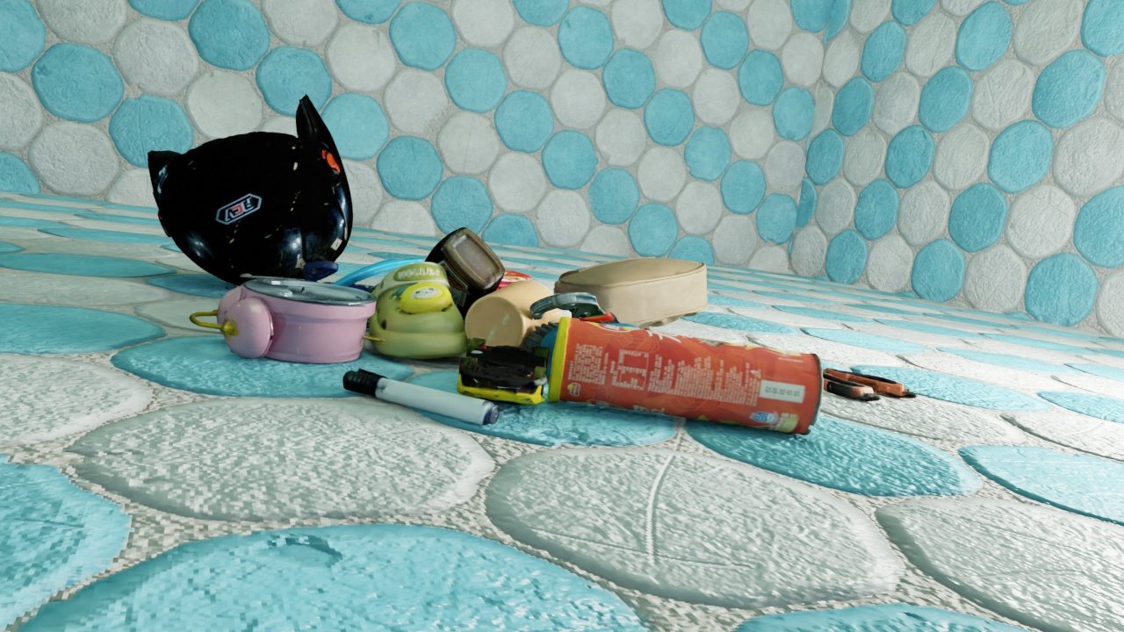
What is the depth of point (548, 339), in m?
0.739
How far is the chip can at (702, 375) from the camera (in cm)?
66.3
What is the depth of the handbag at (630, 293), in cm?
109.5
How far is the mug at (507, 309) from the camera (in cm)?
80.1
